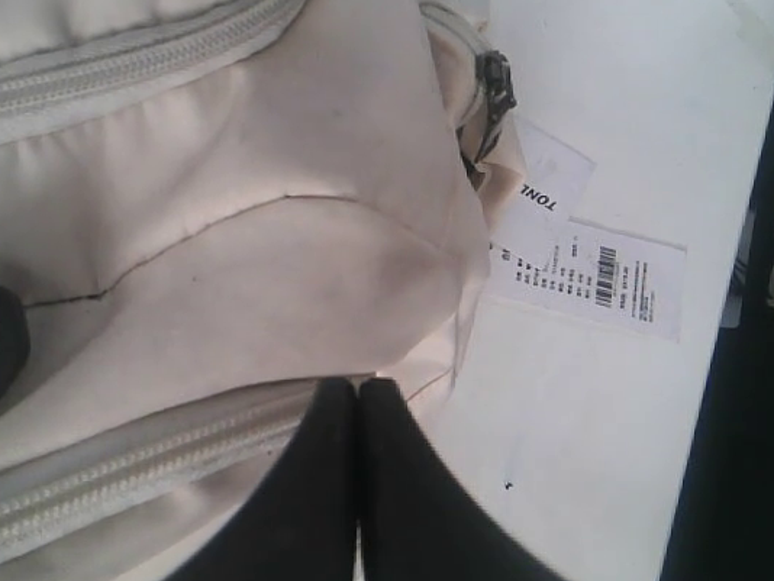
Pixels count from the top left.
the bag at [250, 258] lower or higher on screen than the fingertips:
higher
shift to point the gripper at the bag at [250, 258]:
2.0 cm to the left / 2.2 cm up
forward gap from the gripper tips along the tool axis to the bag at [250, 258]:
2.2 cm
